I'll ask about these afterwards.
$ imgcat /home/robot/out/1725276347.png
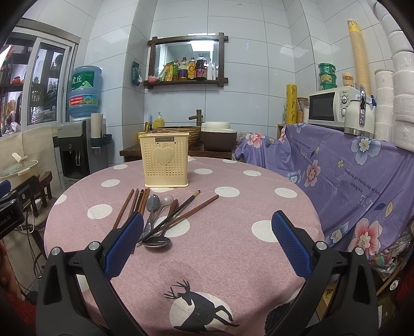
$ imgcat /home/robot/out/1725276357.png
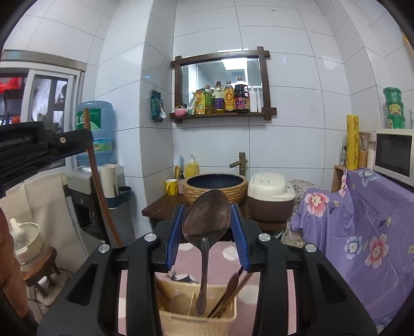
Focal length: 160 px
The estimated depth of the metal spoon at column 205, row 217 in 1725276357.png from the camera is 10.8 centimeters.
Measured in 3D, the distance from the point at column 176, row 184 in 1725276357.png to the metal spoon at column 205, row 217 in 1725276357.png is 103.5 centimeters.
